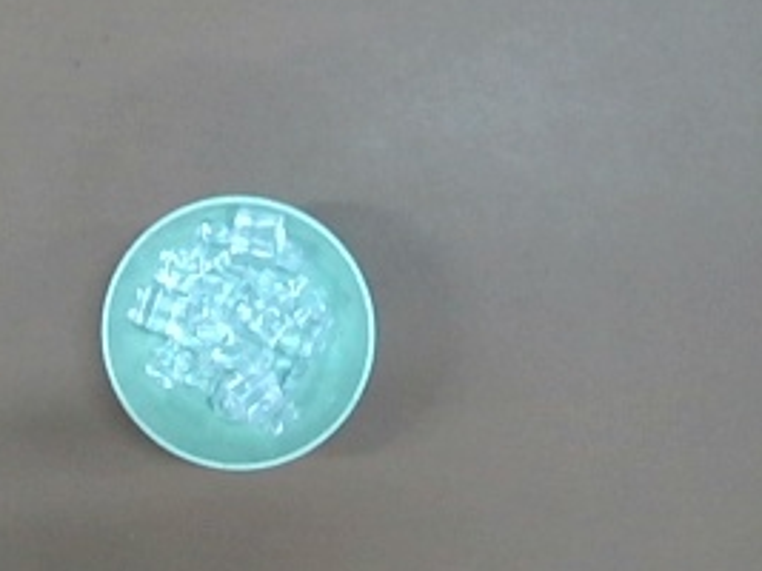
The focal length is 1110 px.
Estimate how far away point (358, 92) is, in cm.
58.0
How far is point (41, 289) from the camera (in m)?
0.60
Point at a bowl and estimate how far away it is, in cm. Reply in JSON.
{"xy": [241, 332], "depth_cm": 56.7}
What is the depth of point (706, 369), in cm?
57.5
